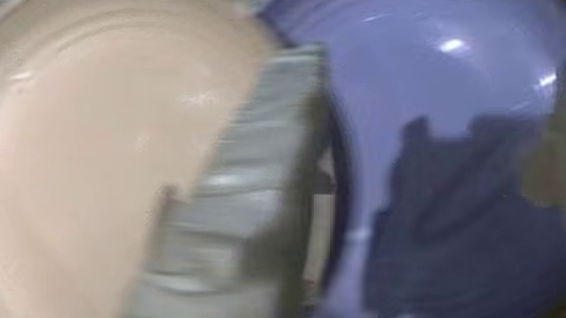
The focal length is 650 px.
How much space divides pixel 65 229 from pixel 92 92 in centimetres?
6.4

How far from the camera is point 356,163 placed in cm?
32.5

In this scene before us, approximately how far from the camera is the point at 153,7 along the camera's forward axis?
28.8cm

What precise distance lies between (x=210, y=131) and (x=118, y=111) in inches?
1.71

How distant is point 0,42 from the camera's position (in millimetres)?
304

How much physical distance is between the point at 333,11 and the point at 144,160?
118 mm

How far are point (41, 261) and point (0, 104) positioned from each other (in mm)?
74

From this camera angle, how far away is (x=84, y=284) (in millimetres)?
314

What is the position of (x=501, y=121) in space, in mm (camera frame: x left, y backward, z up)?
(-112, -318, 19)

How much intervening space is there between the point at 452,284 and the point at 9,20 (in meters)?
0.237

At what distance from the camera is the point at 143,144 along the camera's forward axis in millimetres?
306

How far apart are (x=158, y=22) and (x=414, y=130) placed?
0.438 feet

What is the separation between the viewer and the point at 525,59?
1.037ft

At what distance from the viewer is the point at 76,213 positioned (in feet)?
1.027

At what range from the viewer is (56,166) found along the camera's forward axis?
0.313 metres

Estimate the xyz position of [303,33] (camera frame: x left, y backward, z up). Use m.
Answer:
(-0.011, -0.330, 0.065)

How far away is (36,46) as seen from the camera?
0.305m

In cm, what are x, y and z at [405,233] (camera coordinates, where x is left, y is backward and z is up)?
(-6.1, -31.9, -3.7)
